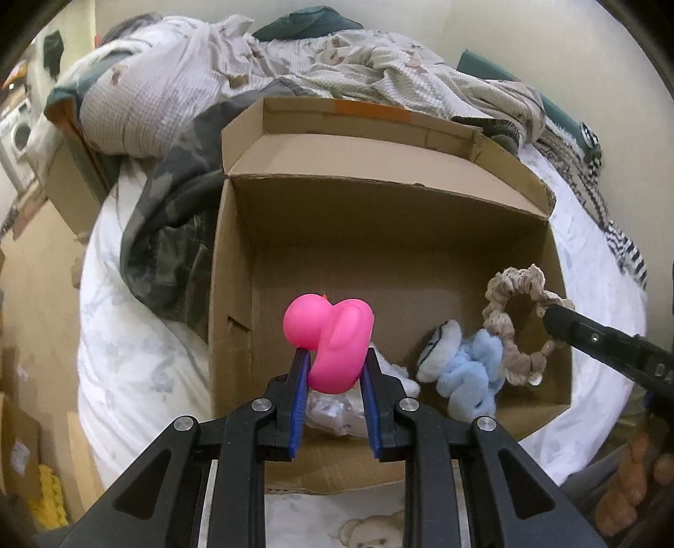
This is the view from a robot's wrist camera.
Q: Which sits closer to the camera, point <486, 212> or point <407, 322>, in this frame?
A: point <486, 212>
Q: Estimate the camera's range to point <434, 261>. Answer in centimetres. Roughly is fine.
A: ~27 centimeters
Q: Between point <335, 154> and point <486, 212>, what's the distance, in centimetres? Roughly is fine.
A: ~14 centimeters
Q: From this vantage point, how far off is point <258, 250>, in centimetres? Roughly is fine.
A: ~24 centimeters
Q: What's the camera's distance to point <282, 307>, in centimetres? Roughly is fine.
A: ~23 centimeters
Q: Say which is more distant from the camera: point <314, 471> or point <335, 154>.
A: point <335, 154>
